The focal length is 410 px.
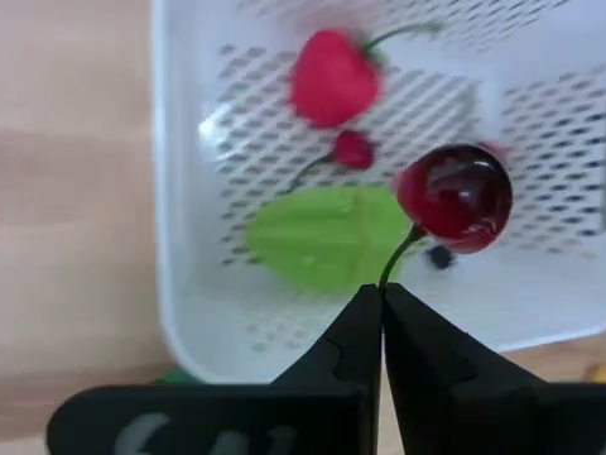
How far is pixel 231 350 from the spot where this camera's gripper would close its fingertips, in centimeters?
6.7

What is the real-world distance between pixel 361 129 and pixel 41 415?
0.656ft

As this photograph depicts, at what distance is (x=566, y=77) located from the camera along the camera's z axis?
192 mm

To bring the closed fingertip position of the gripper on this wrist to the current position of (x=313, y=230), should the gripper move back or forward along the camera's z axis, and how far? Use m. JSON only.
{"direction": "forward", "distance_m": 0.086}

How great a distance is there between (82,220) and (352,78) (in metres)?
0.133

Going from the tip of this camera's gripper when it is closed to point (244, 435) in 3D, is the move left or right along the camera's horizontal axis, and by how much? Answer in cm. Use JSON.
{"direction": "left", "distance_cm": 2.6}

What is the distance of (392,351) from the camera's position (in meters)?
0.088

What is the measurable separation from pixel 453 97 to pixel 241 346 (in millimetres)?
177

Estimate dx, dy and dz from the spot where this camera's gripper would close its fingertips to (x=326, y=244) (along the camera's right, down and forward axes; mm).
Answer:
(-9, -12, 86)

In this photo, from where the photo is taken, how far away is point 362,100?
181 mm

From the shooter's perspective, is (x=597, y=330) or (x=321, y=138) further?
(x=321, y=138)

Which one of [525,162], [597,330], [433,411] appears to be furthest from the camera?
[525,162]

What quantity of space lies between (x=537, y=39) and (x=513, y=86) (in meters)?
0.031

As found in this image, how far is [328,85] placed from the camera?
0.178 metres

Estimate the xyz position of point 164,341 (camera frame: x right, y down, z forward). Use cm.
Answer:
(-6.5, 5.4, 20.1)

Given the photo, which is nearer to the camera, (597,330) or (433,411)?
(433,411)

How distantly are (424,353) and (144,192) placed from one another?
16.0 centimetres

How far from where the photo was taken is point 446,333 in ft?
0.240

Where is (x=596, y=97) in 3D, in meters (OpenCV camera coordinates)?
(0.137, -0.061, 0.178)

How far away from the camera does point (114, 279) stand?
7.58 inches

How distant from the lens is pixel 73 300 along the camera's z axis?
18.9 centimetres

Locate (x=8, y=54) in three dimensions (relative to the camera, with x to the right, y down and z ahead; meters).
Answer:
(-0.117, -0.069, 0.175)

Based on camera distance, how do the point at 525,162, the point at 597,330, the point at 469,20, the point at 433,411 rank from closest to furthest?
the point at 433,411, the point at 597,330, the point at 469,20, the point at 525,162

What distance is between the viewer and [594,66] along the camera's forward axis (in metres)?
0.178

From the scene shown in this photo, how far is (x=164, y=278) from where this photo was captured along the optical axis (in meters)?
0.115
